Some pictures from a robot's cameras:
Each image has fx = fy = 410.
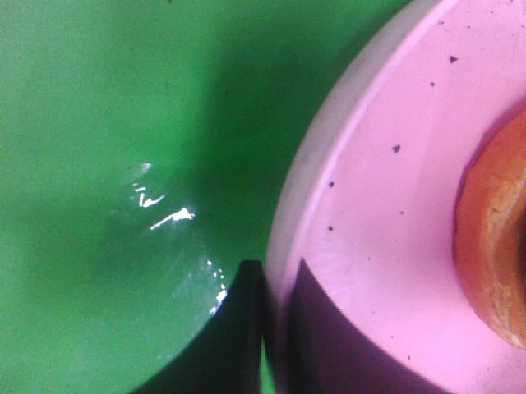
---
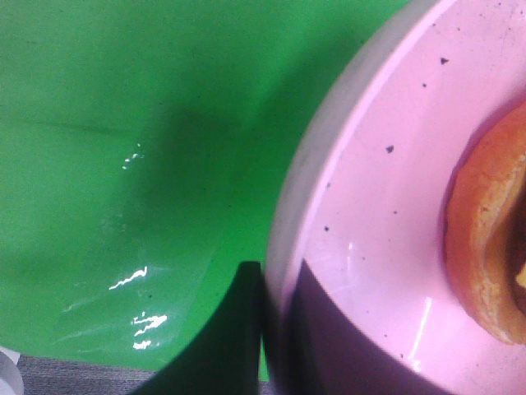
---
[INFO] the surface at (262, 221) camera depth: 223 mm.
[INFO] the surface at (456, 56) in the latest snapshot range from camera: 129 mm.
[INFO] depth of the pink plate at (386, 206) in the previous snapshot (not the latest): 135 mm.
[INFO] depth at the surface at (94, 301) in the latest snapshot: 195 mm.
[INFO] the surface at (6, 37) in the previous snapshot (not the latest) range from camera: 120 mm.
